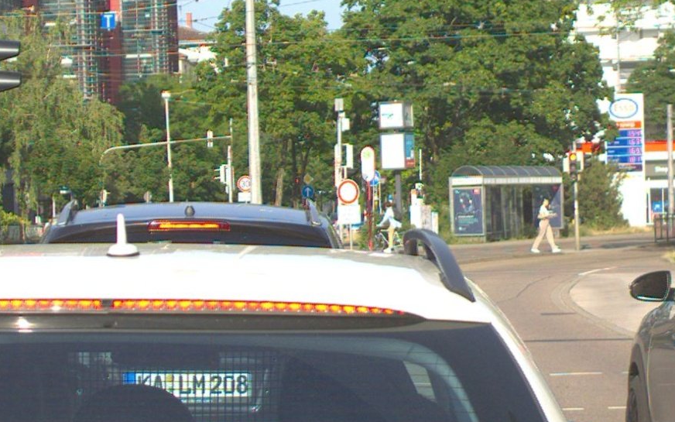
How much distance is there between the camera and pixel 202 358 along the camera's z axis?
148 inches

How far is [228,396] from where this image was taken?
3.58 m

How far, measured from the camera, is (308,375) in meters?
3.67

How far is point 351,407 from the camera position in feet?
11.9

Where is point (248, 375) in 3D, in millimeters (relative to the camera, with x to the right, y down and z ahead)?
(-121, 220, 3562)

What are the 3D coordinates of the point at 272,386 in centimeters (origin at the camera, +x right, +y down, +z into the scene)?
(-9, 24, 357)

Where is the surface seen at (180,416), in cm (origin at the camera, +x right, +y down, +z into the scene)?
(-21, 27, 352)

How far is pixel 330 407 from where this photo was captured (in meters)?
3.47

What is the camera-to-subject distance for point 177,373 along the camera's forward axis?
3.50 metres

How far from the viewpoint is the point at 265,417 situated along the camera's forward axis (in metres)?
3.51

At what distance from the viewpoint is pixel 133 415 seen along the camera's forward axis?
11.4 ft

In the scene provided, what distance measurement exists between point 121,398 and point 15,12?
63.9 feet

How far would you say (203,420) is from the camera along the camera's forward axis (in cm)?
365
